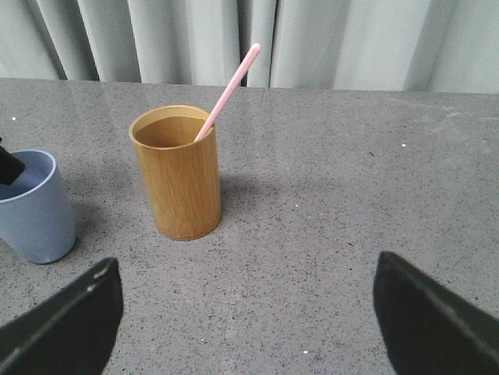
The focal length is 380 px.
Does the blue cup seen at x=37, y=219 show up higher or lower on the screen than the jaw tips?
higher

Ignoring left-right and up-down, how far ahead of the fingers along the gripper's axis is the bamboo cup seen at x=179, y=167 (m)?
about 0.240 m

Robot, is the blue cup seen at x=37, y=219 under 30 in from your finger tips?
yep

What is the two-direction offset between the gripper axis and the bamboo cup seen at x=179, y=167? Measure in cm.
6.7 cm left / 4.5 cm down

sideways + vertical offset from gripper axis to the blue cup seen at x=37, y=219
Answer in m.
0.200 m left / 0.091 m down

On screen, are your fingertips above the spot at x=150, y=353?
yep

